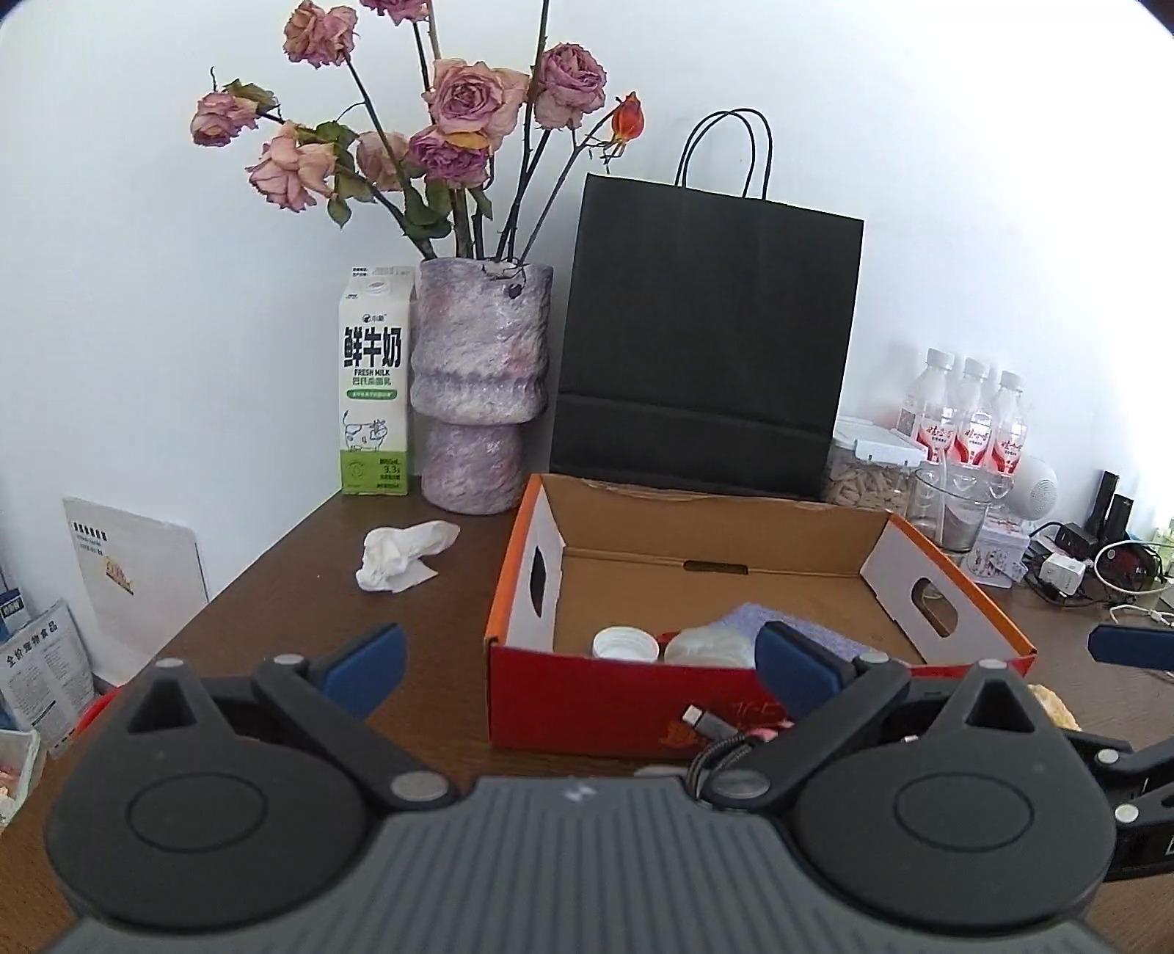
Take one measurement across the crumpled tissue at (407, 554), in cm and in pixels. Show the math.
Actual size ≈ 4.7 cm
Edges: (404, 527), (412, 587)
Size in pixels = √((412 - 404)² + (587 - 527)²) = 61 px
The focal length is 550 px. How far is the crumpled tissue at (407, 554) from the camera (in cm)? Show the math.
Distance = focal length · actual size / size in pixels = 550 · 4.7 / 61 = 42.4 cm
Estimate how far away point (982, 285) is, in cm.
49.7
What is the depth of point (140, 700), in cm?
6.6
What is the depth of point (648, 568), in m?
0.460
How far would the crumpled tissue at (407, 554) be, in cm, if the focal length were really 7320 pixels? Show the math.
Distance = focal length · actual size / size in pixels = 7320 · 4.7 / 61 = 564.0 cm
